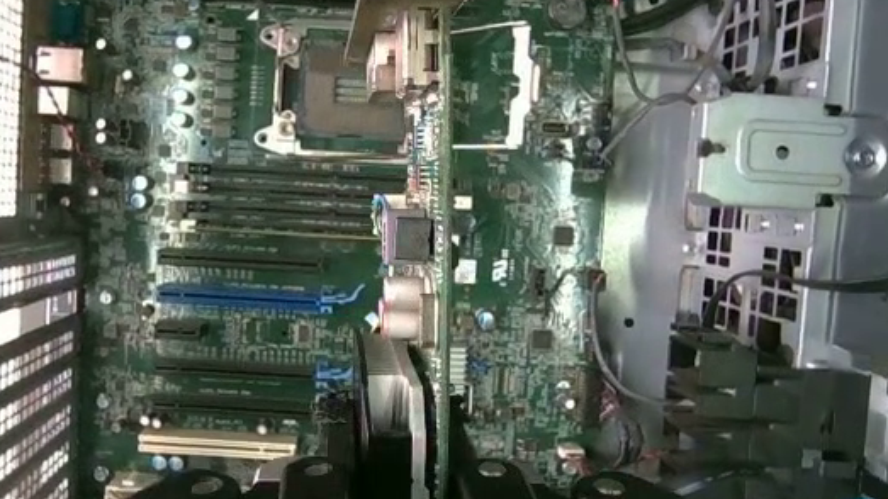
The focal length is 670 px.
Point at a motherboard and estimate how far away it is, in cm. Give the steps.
Pixel: (250, 160)
Edges: (86, 204), (600, 218)
Apparent span = √((600 - 86)² + (218 - 204)²) = 514 px
True span ≈ 28.6 cm
Distance = focal length × true span / apparent span = 670 × 28.6 / 514 = 37.3 cm
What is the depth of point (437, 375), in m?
0.13
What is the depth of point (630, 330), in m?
0.39
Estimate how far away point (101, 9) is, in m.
0.36
